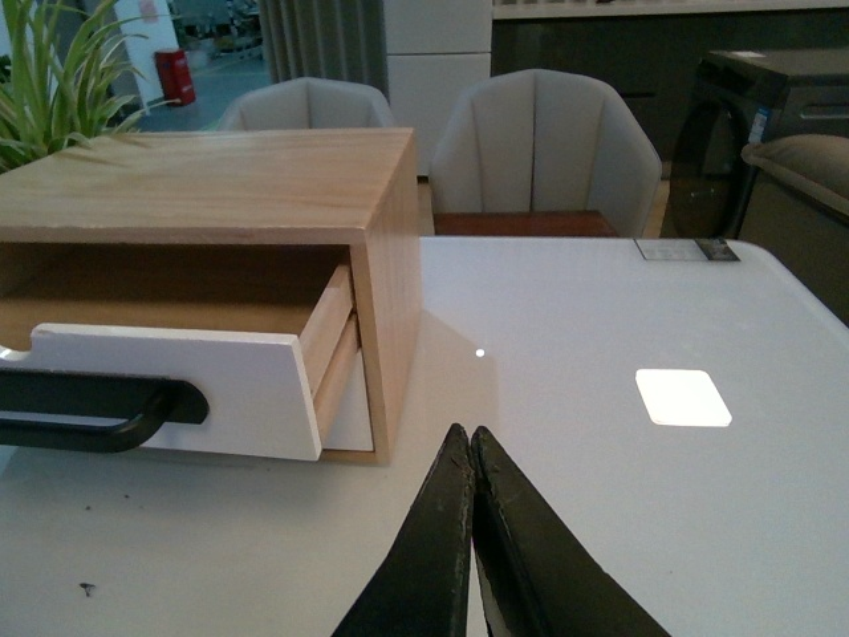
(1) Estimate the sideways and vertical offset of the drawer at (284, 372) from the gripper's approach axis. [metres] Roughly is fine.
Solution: left by 0.07 and down by 0.08
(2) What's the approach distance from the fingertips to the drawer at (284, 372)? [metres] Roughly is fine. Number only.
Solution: 0.13
